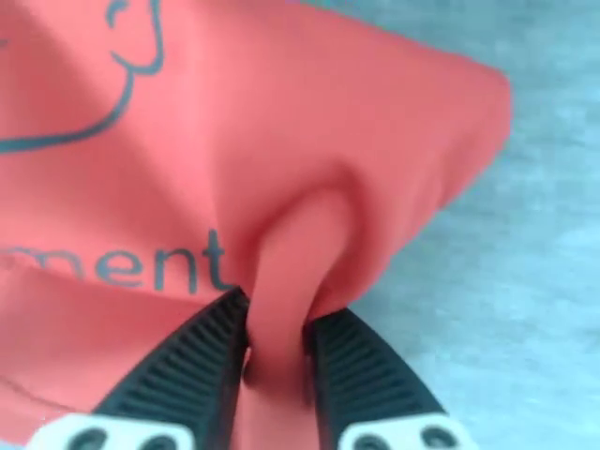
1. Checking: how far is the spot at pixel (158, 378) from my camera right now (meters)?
0.088 m.
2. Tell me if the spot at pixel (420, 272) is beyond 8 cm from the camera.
Yep.
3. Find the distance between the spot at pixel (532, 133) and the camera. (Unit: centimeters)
12.6 cm.
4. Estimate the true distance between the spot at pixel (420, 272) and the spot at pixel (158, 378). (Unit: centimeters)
9.4 cm.
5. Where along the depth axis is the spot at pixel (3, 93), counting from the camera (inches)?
4.7 in.
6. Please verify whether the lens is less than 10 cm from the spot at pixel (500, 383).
Nope.
